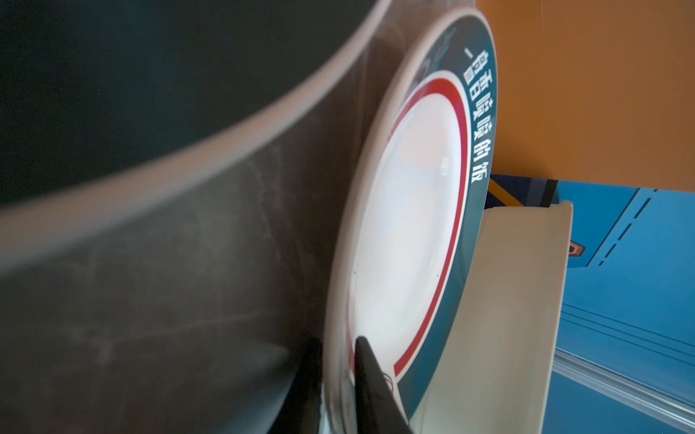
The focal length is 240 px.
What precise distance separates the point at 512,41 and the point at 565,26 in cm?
3.5

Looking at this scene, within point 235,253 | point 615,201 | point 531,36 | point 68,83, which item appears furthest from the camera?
point 615,201

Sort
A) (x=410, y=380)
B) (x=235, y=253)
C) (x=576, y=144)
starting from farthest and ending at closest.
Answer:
1. (x=576, y=144)
2. (x=410, y=380)
3. (x=235, y=253)

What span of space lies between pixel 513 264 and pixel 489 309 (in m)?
0.050

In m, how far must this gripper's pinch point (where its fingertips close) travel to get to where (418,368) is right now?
0.105

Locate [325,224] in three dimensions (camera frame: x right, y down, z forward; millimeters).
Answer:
(-5, 4, 87)

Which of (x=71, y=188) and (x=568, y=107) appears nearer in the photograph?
(x=71, y=188)

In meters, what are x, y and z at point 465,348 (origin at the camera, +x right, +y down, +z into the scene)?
(0.113, 0.112, 0.215)

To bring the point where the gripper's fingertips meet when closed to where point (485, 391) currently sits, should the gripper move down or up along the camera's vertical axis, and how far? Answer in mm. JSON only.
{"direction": "down", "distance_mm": 80}

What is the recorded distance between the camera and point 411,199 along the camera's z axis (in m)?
0.128

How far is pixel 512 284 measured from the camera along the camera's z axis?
8.80 inches

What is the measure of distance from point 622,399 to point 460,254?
75.4cm

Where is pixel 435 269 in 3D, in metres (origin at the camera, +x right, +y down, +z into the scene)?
(0.069, 0.038, 0.173)

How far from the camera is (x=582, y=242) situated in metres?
0.343

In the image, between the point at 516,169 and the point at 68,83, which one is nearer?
the point at 68,83

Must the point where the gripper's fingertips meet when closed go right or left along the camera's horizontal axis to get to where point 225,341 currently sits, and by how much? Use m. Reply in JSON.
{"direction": "left", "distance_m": 0.029}

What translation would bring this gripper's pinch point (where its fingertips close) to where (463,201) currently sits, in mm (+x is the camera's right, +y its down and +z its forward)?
(95, -59, 89)

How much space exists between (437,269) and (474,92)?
10.9cm

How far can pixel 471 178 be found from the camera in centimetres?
18.2

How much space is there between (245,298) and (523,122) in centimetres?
31.8

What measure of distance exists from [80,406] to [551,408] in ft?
2.962

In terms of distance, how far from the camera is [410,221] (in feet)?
0.439

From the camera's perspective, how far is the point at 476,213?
0.658 ft

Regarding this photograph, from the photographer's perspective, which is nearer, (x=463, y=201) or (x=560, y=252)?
(x=463, y=201)

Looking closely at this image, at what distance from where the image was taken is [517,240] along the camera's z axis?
25.1cm

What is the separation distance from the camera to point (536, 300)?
0.670ft

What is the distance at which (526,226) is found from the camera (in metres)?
0.259
